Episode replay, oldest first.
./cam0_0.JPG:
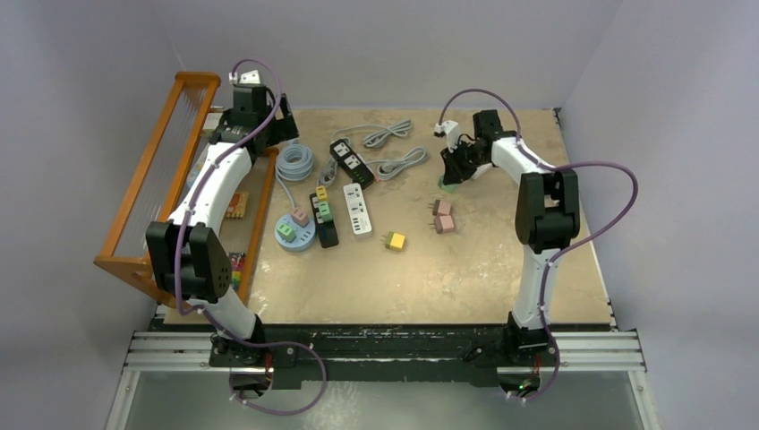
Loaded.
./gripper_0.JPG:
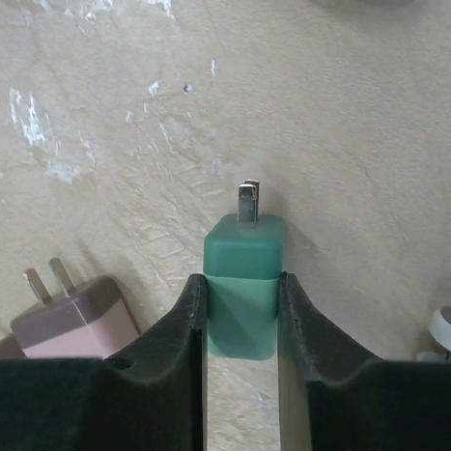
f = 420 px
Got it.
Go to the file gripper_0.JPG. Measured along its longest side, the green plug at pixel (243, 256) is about 60 mm.
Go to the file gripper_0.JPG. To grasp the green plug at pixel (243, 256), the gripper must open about 25 mm.
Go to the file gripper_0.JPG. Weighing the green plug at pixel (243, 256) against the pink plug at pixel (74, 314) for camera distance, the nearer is the green plug.
